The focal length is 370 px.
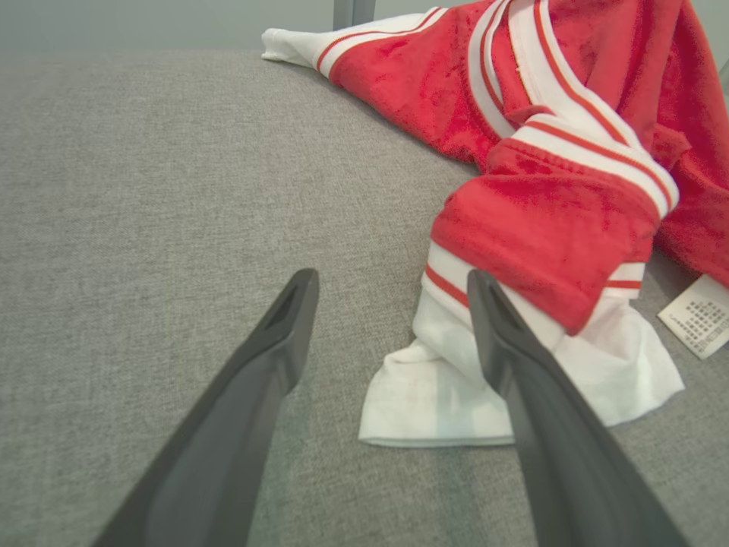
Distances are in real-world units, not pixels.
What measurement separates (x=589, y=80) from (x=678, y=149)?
0.050 m

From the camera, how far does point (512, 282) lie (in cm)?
11.0

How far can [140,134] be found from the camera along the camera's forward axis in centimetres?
19.5

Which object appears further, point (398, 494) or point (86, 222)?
point (86, 222)

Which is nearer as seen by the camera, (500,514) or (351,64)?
(500,514)

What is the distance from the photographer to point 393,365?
131 mm

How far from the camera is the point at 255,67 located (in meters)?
0.276

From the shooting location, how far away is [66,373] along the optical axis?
118 millimetres

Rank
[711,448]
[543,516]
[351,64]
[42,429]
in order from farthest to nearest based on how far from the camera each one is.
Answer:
[351,64], [711,448], [42,429], [543,516]

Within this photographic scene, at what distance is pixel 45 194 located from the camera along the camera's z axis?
162mm

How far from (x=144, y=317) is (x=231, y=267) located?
3.5 centimetres

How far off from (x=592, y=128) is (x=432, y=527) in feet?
0.501

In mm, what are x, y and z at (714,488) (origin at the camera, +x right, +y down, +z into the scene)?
(125, 77, 124)

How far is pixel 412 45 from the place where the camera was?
0.742 feet

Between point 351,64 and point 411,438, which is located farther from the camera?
point 351,64

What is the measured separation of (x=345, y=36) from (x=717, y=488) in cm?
29.5

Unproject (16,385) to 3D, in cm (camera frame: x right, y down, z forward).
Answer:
(-10.6, 3.4, 11.4)

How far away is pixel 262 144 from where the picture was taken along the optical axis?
0.202 metres

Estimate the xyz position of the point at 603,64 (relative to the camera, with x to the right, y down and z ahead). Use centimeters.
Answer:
(10.8, -9.5, 15.8)

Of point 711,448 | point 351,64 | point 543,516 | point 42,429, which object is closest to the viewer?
point 543,516

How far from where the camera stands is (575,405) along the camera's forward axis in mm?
65

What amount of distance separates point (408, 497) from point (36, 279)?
15.0 cm

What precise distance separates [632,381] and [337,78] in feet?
0.774
